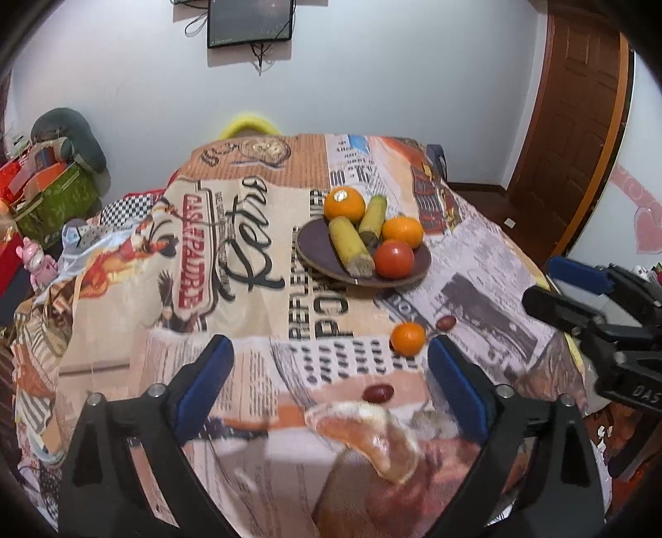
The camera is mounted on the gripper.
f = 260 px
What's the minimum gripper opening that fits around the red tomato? 4.9 cm
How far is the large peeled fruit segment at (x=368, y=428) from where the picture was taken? 18.2 cm
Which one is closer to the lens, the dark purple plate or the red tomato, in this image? The red tomato
